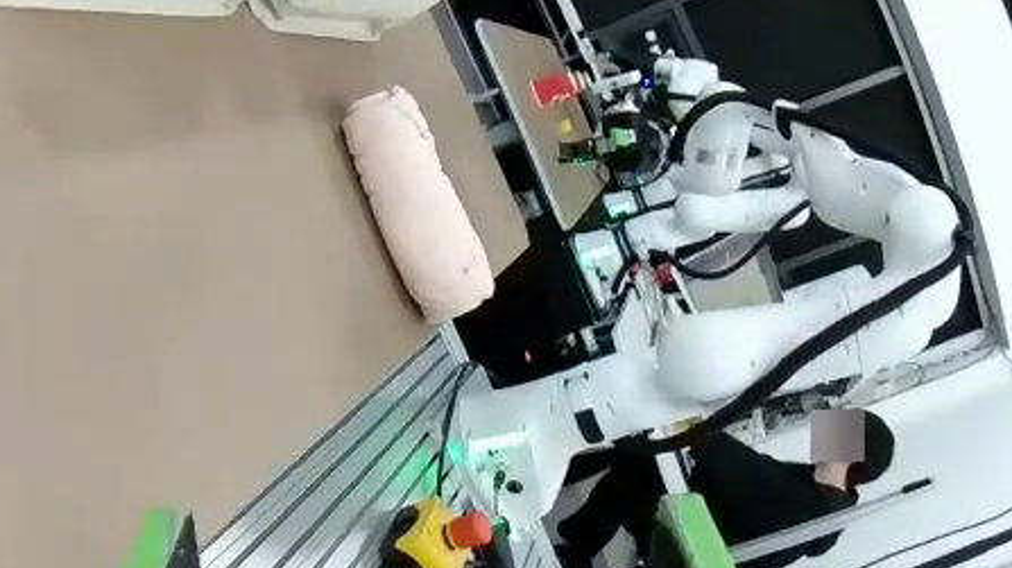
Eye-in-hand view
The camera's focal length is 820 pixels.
The true width of the pink towel is 8 cm.
Lengthwise, the pink towel comes in at around 21 cm.
Of the pink towel and the emergency-stop button, the one farther from the camera is the emergency-stop button.
